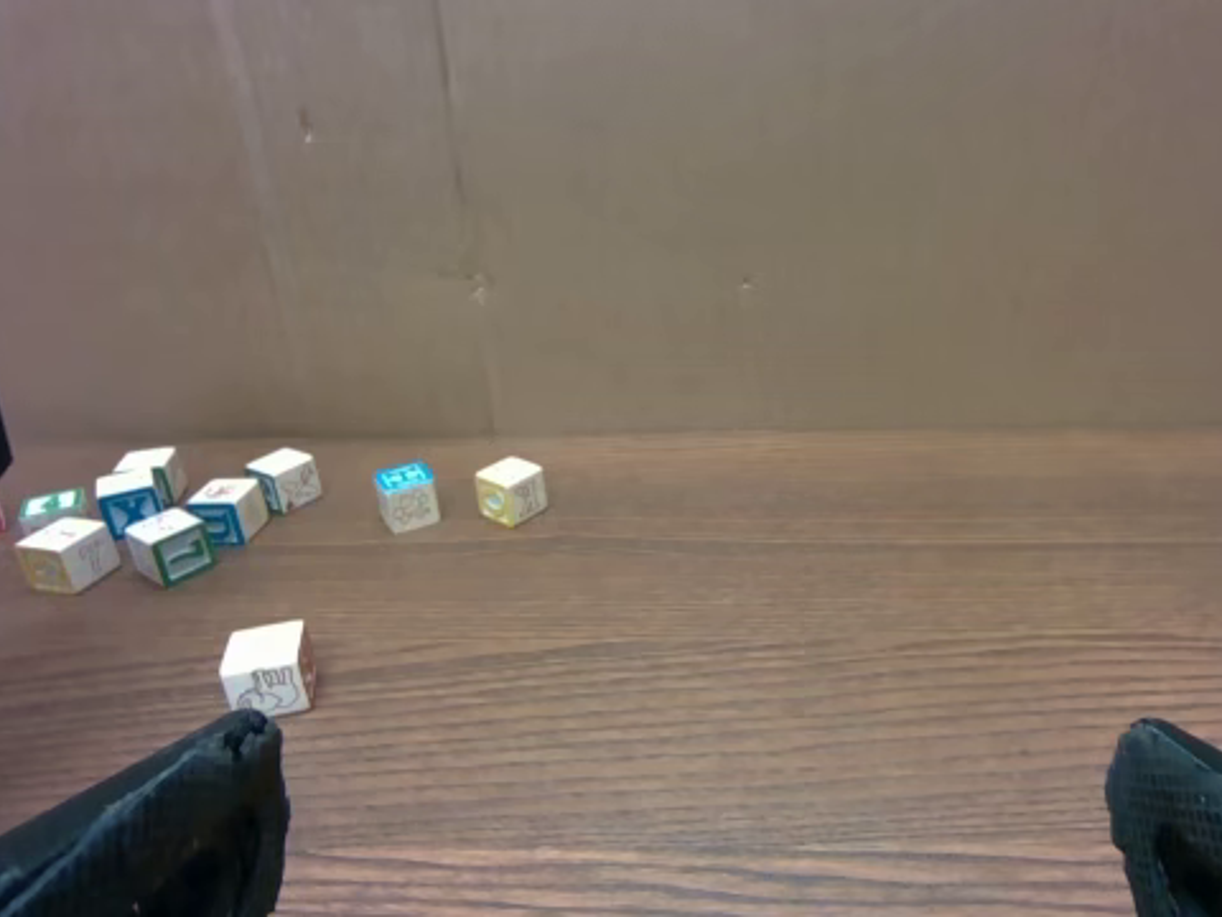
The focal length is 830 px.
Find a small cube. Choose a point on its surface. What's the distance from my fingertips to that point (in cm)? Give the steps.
Where the fingertips would meet: pixel (713, 758), depth ≈ 9.5 cm
Small cube: pixel (171, 551), depth ≈ 45.3 cm
Forward = object depth - fingertip depth = 45.3 - 9.5 = 35.8 cm
Right of the fingertips ≈ -30.0 cm
Down from the fingertips ≈ 1.9 cm
Straight-line distance = sqrt(forward^2 + right^2 + down^2) = sqrt(35.8^2 + (-30.0)^2 + 1.9^2) = 46.7 cm
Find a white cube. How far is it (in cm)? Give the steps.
Location: (227, 505)
Opposite edges: (213, 482), (253, 535)
Size in the image = sqrt((253 - 213)^2 + (535 - 482)^2) = 66 px
Real size ≈ 3.9 cm
Depth = focal length * real size / size in the image = 830 * 3.9 / 66 = 49.0 cm
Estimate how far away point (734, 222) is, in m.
0.576
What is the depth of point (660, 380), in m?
0.626
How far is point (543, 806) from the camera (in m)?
0.315
